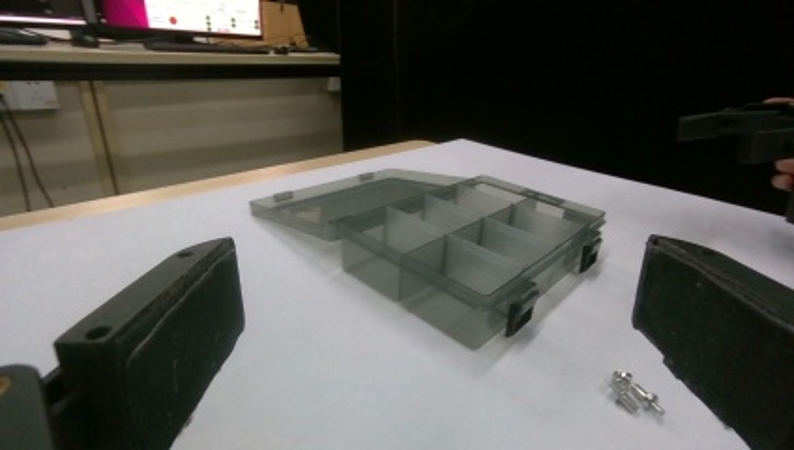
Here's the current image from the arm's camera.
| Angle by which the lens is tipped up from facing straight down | 65° |
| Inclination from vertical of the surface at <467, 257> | 2° |
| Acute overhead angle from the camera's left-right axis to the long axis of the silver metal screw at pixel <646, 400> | 57° |
